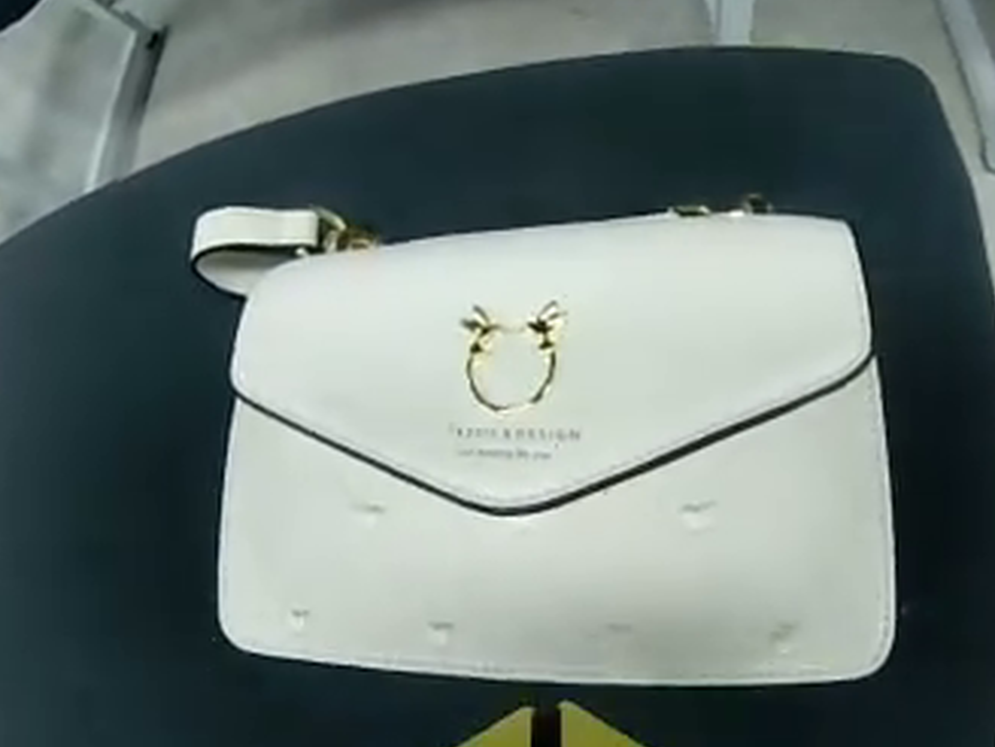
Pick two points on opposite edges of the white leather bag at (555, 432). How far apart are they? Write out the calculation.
Physical span ≈ 12.5 cm
Endpoints: (555, 226), (555, 681)
Apparent span = 681 - 226 = 455 px
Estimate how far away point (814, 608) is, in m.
0.15
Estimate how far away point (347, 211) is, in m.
0.25
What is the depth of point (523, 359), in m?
0.16
